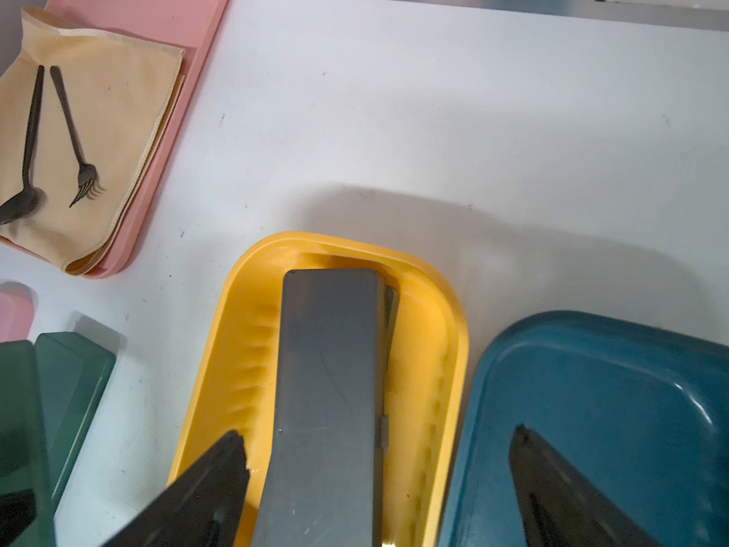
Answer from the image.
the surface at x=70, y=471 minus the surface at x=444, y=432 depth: 12.6 cm.
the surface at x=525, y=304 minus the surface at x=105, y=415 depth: -7.4 cm.
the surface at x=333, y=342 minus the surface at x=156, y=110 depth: -14.4 cm.
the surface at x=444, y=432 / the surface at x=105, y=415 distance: 31.6 cm.
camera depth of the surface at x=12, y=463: 15.5 cm.
